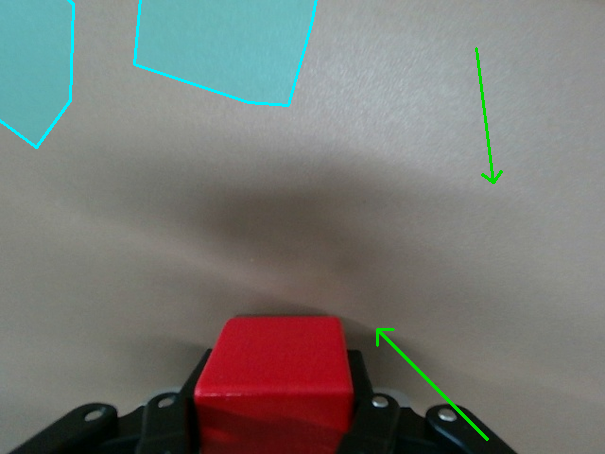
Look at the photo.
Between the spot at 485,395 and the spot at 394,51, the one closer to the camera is the spot at 394,51.
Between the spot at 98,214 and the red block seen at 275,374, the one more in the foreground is the red block seen at 275,374.
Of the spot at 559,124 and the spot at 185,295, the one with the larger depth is the spot at 185,295.
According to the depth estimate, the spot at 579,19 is twelve centimetres from the camera.
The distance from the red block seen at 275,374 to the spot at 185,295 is six centimetres.
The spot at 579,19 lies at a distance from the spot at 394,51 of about six centimetres.
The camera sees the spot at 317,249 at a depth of fifteen centimetres.
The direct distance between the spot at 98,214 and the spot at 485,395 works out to eighteen centimetres.
